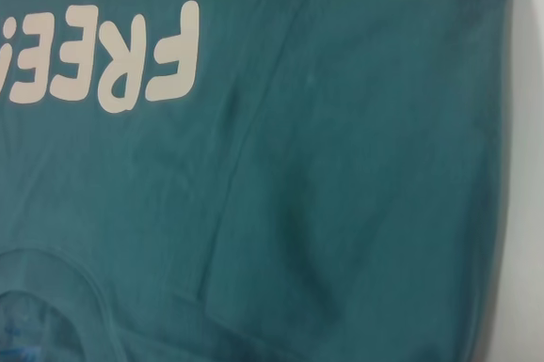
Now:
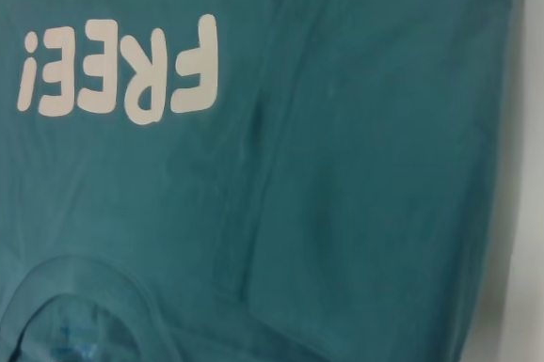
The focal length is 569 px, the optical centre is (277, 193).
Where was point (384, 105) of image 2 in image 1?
[400, 334]
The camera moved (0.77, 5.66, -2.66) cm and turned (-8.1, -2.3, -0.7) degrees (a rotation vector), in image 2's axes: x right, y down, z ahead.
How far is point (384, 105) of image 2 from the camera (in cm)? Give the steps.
Same point in image 1: (400, 334)
Lens distortion: small
Without the rotation = (400, 334) rotated by (8.1, 2.3, 0.7) degrees = (420, 253)
Shift in y = 253 - 105 = 148 px
Pixels from centre = 253 - 193 = 60 px
Depth = (focal length × move down - pixels from centre × move ahead) / shift = (569 × 5.66 - 60 × (-2.66)) / 148 = (3220.54 - (-159.6)) / 148 = 3380.14 / 148 = 22.8 cm
